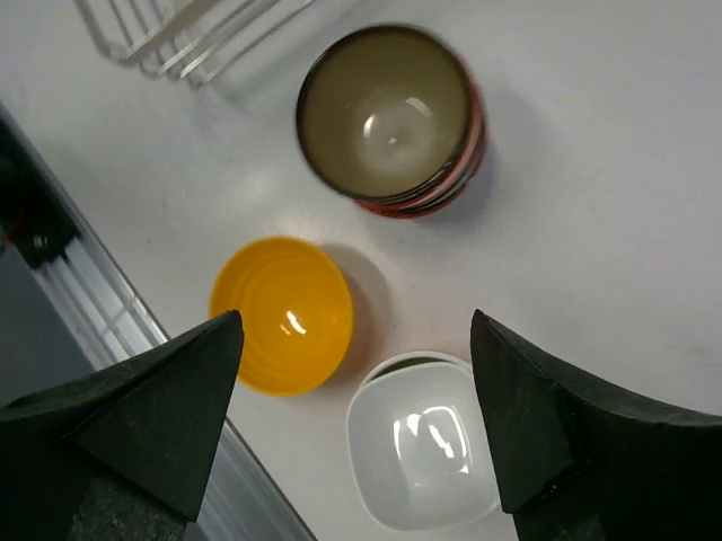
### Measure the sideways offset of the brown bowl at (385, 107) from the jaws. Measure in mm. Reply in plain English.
The side-to-side move that centers the gripper on the brown bowl at (385, 107) is 14mm right.

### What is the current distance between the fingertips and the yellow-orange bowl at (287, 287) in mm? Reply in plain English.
From the end effector fingertips to the yellow-orange bowl at (287, 287) it is 241mm.

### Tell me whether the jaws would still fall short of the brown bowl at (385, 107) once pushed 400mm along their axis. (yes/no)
no

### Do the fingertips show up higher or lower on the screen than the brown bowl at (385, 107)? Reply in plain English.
In the photo, the fingertips appear lower than the brown bowl at (385, 107).

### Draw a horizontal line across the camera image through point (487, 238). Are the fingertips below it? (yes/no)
Yes.

